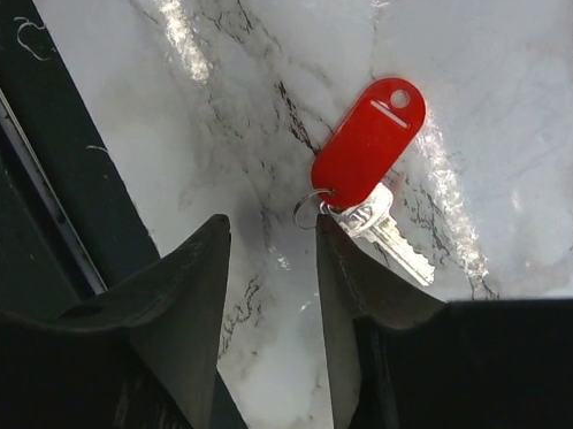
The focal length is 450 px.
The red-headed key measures 0.02 m across.
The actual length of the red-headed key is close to 0.05 m.
